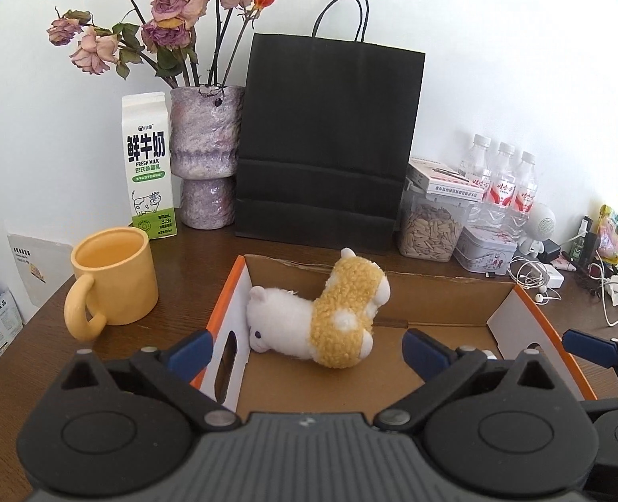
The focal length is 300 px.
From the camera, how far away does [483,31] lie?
1.243ft

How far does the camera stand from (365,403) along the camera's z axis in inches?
9.18

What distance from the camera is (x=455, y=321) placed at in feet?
1.080

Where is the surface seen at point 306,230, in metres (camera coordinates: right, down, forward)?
(-0.004, -0.032, 0.474)

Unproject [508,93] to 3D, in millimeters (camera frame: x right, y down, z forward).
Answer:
(393, -314, 431)

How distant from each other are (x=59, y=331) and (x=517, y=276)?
707 millimetres

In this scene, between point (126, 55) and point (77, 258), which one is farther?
point (126, 55)

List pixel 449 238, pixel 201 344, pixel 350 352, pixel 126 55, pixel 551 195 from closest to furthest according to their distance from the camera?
pixel 201 344 → pixel 350 352 → pixel 126 55 → pixel 449 238 → pixel 551 195

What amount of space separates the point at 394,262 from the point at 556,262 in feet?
1.490

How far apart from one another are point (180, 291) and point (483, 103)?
0.606 meters

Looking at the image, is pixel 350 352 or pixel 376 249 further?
pixel 376 249

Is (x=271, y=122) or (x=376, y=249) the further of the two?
(x=376, y=249)

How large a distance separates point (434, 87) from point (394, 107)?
161mm

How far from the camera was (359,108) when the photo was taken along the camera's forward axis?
0.386m

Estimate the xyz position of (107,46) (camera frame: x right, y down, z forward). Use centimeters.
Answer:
(-26.8, -27.5, 25.7)

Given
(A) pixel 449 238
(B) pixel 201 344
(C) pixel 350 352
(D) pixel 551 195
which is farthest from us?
(D) pixel 551 195

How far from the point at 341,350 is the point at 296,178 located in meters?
0.284

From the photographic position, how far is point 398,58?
1.117 feet

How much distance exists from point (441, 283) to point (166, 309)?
1.017 ft

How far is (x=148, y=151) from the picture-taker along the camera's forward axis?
37.5 cm

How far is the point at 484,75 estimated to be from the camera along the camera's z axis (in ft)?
1.388

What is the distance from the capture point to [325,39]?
0.351 meters

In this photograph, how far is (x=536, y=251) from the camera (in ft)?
1.721
